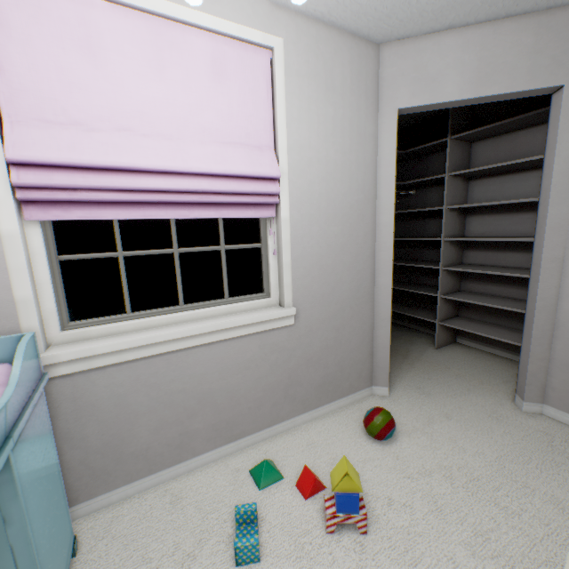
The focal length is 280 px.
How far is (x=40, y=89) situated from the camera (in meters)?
1.12

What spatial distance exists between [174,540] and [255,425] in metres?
0.67

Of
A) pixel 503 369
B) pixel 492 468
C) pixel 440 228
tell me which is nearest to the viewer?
pixel 492 468

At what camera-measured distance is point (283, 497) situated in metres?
1.45

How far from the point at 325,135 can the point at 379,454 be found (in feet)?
6.43

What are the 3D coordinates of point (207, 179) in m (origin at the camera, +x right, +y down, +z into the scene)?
(-0.39, -0.53, 1.44)

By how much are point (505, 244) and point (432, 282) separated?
86 centimetres

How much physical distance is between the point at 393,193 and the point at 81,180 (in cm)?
182

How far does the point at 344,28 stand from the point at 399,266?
2.76 m

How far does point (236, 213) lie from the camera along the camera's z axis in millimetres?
1595

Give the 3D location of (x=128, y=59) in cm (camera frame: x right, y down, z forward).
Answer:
(-68, -99, 124)

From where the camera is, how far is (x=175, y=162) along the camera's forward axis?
1.34 metres

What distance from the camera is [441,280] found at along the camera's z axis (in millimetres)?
2975

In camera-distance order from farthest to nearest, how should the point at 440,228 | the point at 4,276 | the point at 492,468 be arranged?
the point at 440,228 > the point at 492,468 > the point at 4,276

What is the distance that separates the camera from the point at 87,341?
52.5 inches

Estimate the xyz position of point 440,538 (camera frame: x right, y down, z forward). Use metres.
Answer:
(0.68, 1.10, 1.23)

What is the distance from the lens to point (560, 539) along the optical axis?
121 centimetres

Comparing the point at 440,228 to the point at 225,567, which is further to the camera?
the point at 440,228

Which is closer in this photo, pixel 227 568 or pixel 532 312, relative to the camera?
pixel 227 568

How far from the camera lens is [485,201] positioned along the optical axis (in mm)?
2840

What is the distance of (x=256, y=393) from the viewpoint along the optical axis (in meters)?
1.77

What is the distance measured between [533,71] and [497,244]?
1551mm

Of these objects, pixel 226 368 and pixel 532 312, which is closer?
pixel 226 368
